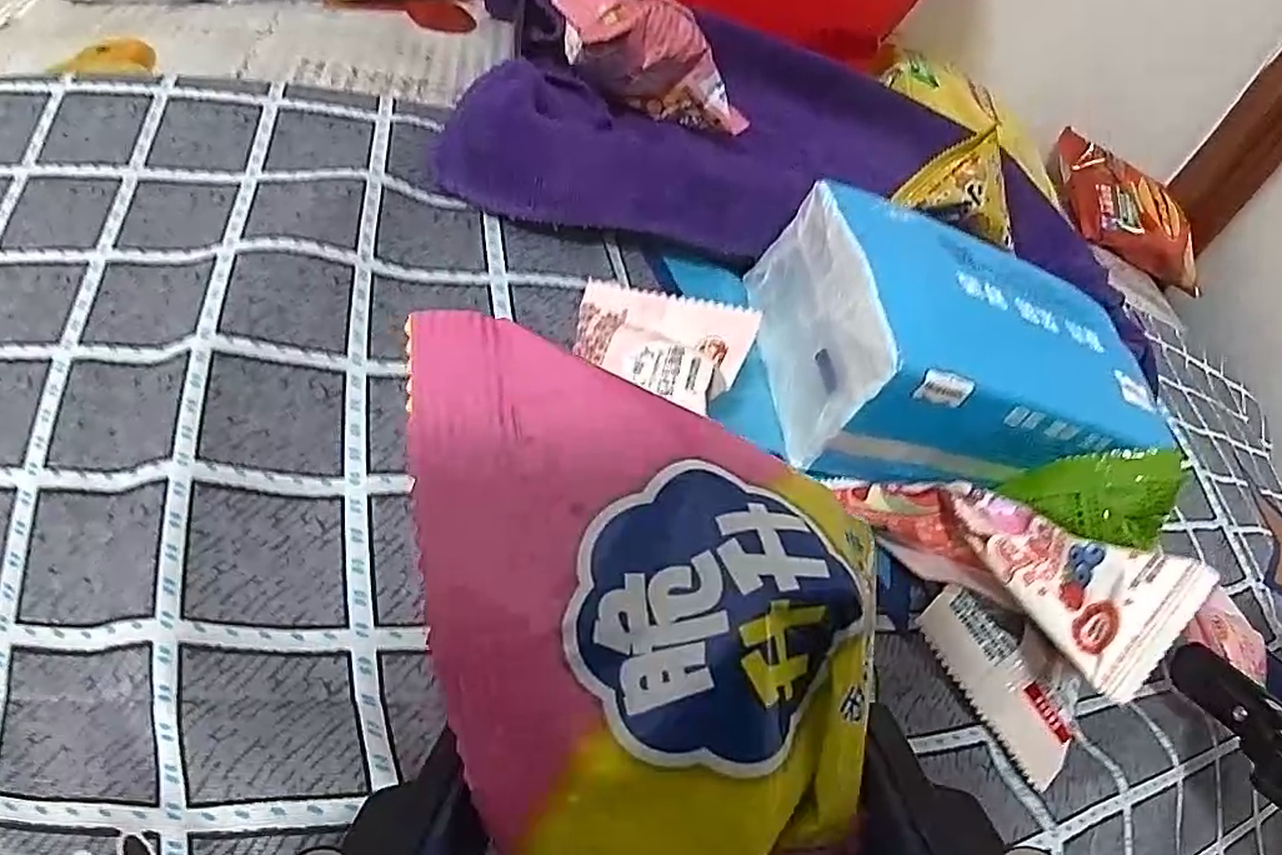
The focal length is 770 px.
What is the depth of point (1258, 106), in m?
0.523
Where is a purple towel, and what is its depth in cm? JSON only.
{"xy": [535, 148], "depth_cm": 21.9}
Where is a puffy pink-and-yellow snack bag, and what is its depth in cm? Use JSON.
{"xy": [646, 600], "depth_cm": 8.3}
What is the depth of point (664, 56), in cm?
28.2
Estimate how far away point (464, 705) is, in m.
0.083
